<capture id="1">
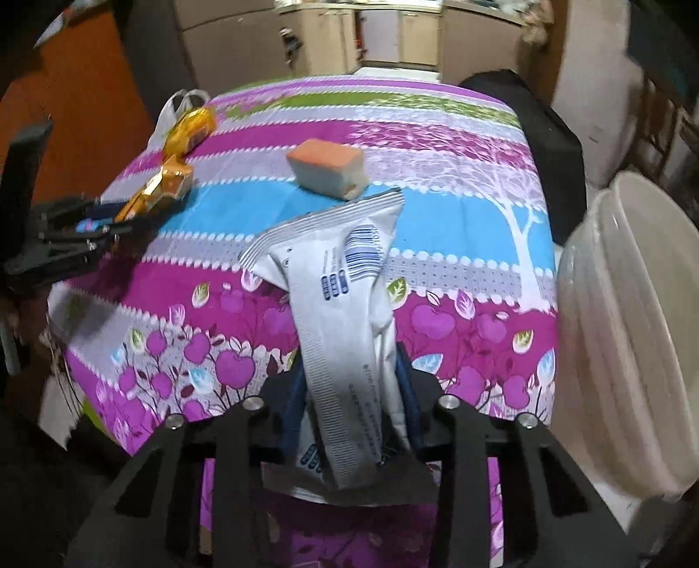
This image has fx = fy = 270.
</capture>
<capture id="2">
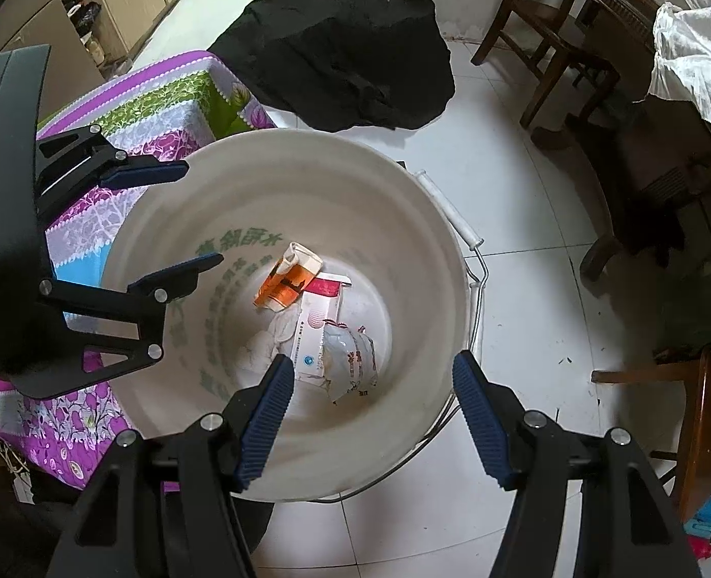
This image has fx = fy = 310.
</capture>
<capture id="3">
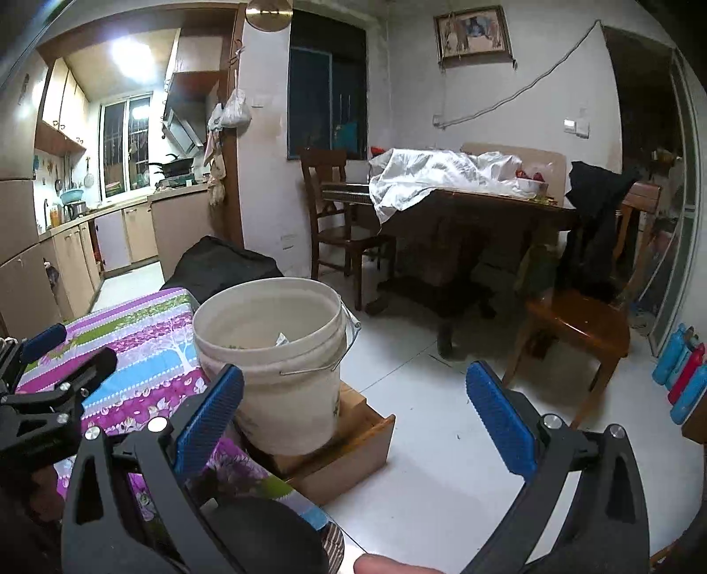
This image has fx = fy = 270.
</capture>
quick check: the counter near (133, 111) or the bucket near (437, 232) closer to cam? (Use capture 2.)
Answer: the bucket
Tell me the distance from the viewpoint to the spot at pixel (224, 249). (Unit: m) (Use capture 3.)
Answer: It's 1.510 m away.
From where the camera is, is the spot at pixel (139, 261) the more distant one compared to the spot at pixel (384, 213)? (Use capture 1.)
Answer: yes
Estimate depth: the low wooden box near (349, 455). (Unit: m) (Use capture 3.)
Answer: I'd estimate 0.519 m.
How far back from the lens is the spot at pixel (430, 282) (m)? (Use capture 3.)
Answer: About 1.364 m.
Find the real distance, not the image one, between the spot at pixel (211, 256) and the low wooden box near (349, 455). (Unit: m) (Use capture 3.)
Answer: Around 1.367 m.
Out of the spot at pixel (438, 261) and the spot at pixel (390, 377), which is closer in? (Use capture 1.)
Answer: That's the spot at pixel (390, 377).
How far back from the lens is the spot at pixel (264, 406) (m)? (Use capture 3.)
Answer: 0.341 m or so.
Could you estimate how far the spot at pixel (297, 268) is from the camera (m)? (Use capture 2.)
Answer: I'd say 0.366 m.
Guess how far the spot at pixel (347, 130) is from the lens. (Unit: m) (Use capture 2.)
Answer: It's 0.897 m away.
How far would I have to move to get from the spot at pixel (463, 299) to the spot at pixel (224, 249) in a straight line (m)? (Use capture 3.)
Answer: approx 1.401 m
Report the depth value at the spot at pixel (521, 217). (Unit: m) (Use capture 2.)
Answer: Roughly 0.831 m from the viewpoint.
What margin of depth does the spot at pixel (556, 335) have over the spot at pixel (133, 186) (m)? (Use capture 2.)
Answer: It's 0.595 m farther away.
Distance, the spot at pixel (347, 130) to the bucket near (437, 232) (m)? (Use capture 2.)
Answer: I'd say 0.855 m.
